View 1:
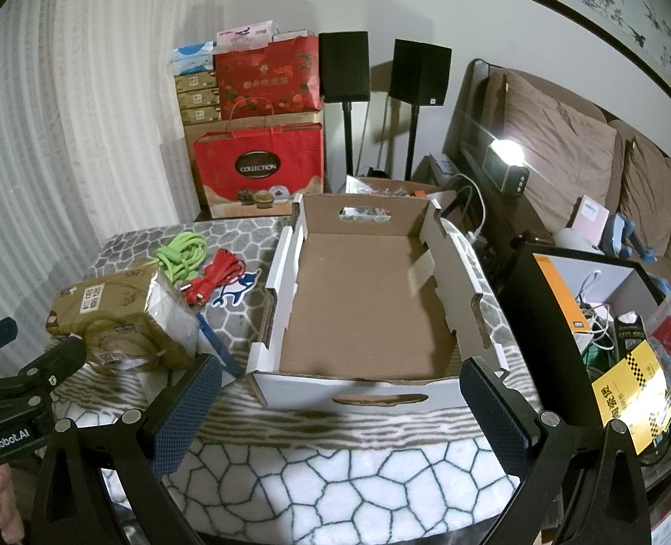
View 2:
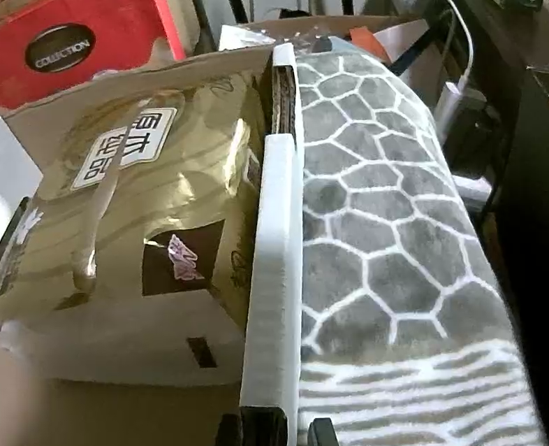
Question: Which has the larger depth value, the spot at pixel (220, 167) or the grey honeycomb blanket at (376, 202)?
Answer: The grey honeycomb blanket at (376, 202)

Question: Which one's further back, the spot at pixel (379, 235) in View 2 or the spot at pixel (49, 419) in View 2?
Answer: The spot at pixel (379, 235) in View 2

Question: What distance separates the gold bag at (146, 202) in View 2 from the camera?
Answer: 12.9 cm

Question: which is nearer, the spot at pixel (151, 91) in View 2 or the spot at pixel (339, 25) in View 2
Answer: The spot at pixel (151, 91) in View 2

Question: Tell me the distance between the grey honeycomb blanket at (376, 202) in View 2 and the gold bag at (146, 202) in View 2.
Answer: 11.4 cm

